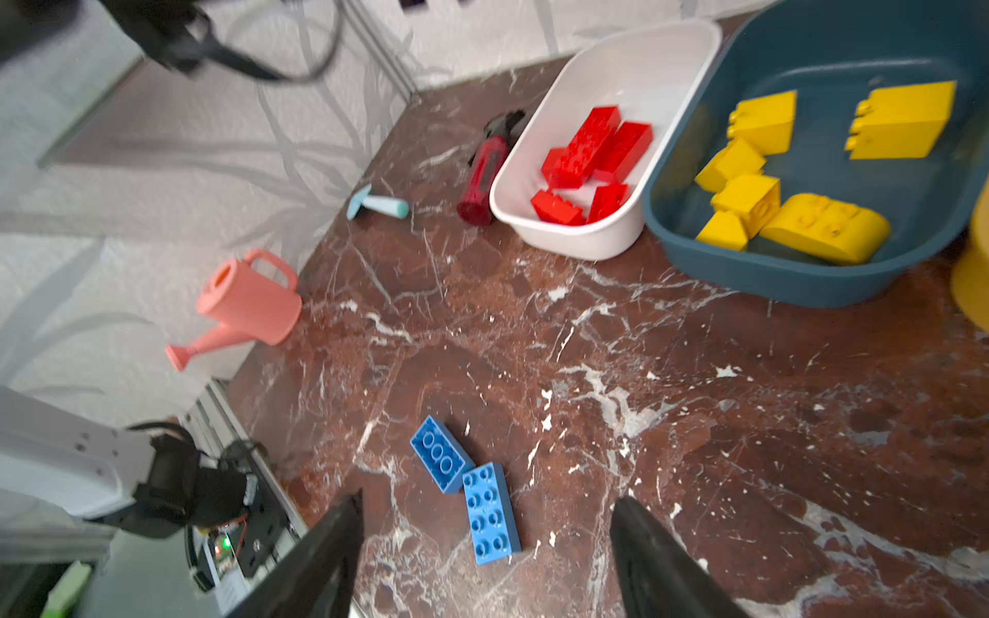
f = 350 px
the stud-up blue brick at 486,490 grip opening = 3.7 cm
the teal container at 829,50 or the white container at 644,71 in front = The teal container
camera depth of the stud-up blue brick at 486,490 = 28.6 cm
